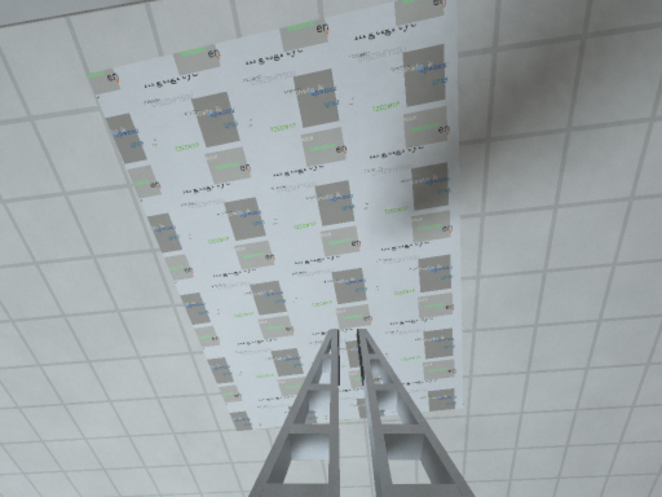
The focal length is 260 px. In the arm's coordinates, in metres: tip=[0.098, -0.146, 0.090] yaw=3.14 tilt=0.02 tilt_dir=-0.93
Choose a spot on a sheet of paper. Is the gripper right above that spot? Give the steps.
Sheet of paper: at (307, 201)
Where the gripper would land: (345, 282)
Error right in the picture: about -0.025 m
Error up in the picture: about 0.060 m
Picture right, in the arm's axes = (cos(yaw), sin(yaw)) = (cos(3.14), sin(3.14)) = (-1.000, 0.002)
Picture up, in the arm's axes = (-sin(yaw), cos(yaw)) = (-0.002, -1.000)
Move = error right * picture right + error up * picture up = -0.025 * (-1.000, 0.002) + 0.060 * (-0.002, -1.000) = (0.025, -0.060) m
New position = tip + move = (0.098, -0.146) + (0.025, -0.060) = (0.123, -0.206) m
Distance to move = sqrt(0.025^2 + (-0.060)^2) = 0.065 m
Lined up (within 0.02 m)? 0.065 >= 0.02, so no
